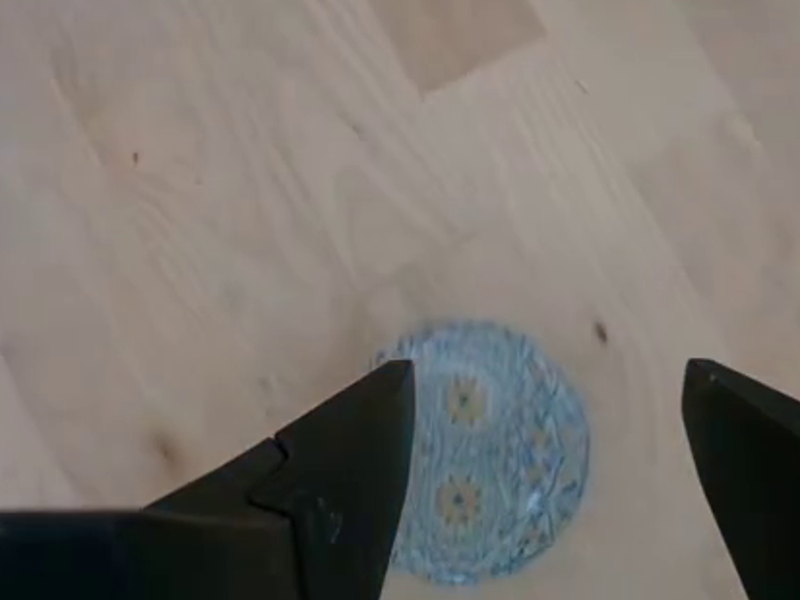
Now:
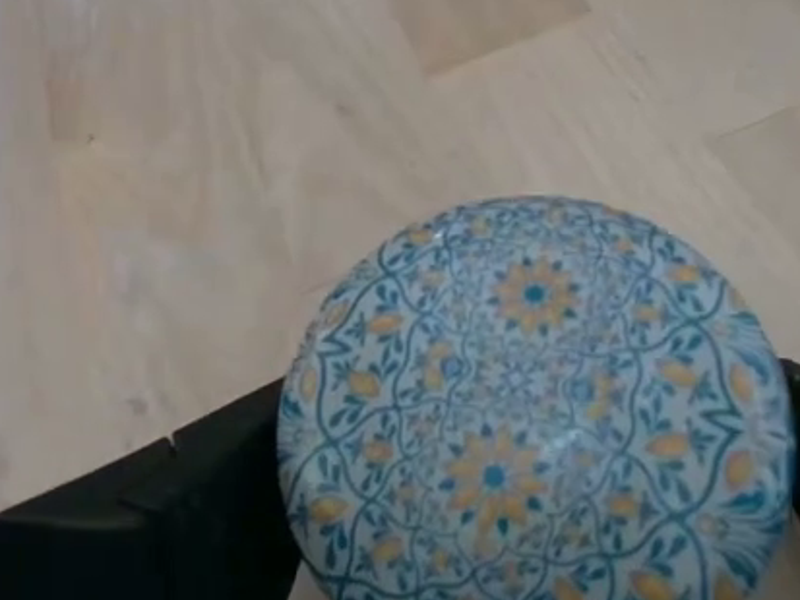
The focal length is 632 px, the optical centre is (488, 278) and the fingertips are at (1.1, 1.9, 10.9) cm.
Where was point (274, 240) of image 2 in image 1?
[330, 255]
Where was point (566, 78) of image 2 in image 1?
[529, 104]
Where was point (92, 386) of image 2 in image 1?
[224, 373]
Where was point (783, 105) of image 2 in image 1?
[676, 139]
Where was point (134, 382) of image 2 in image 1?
[256, 366]
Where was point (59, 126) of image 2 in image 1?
[91, 134]
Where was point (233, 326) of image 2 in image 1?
[317, 324]
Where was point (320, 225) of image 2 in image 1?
[363, 240]
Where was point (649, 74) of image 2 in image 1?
[588, 104]
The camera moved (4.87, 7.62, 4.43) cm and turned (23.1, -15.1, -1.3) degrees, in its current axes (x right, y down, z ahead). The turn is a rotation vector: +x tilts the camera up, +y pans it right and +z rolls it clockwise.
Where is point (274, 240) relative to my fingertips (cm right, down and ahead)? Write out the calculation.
Match in image 1: (330, 255)
Lens distortion: small
Corrected for the turn = (330, 255) rotated by (-23.1, 15.1, 1.3) degrees = (495, 517)
Parallax in y = 517 - 240 = 277 px
Pixels from centre = 517 - 278 = 239 px
Depth = (focal length · move down - pixels from centre · move ahead) / parallax = (632 · 7.62 - 239 · 4.43) / 277 = (4815.84 - 1058.77) / 277 = 3757.07 / 277 = 13.6 cm
Right of the camera = (x - centre x) · depth / focal length = (274 - 488) · 13.6 / 632 = -4.6 cm
Down from the camera = (y - centre y) · depth / focal length = (240 - 278) · 13.6 / 632 = -0.8 cm
From the fingertips = (right, down, depth) - fingertips = (-4.6, -0.8, 13.6) - (1.1, 1.9, 10.9) = (-5.7, -2.7, 2.7) cm
Between the fingers? no
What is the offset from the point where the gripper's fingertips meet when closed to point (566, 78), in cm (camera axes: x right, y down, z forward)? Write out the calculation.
Match in image 1: (529, 104)
Lens distortion: small
Corrected for the turn = (529, 104) rotated by (-23.1, 15.1, 1.3) degrees = (703, 366)
Parallax in y = 366 - 78 = 288 px
Pixels from centre = 366 - 278 = 88 px
Depth = (focal length · move down - pixels from centre · move ahead) / parallax = (632 · 7.62 - 88 · 4.43) / 288 = (4815.84 - 389.84) / 288 = 4426 / 288 = 15.4 cm
Right of the camera = (x - centre x) · depth / focal length = (566 - 488) · 15.4 / 632 = 1.9 cm
Down from the camera = (y - centre y) · depth / focal length = (78 - 278) · 15.4 / 632 = -4.9 cm
From the fingertips = (right, down, depth) - fingertips = (1.9, -4.9, 15.4) - (1.1, 1.9, 10.9) = (0.8, -6.8, 4.5) cm
Between the fingers? no
